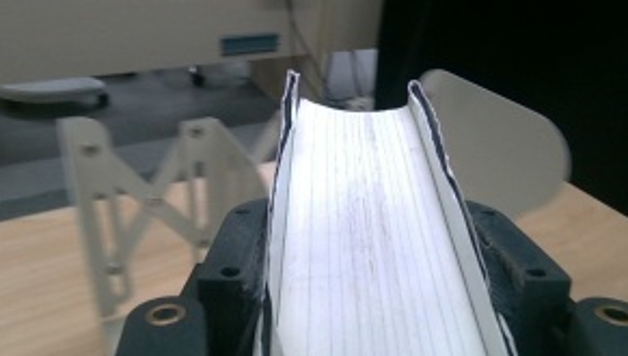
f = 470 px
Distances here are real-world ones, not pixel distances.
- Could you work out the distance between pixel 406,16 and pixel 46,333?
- 145 cm.
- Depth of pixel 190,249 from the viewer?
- 44 cm.
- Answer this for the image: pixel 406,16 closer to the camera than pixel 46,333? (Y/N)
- N.
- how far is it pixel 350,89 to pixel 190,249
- 176 cm.
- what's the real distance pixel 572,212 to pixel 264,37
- 132 cm.
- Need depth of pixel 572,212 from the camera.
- 56 cm.
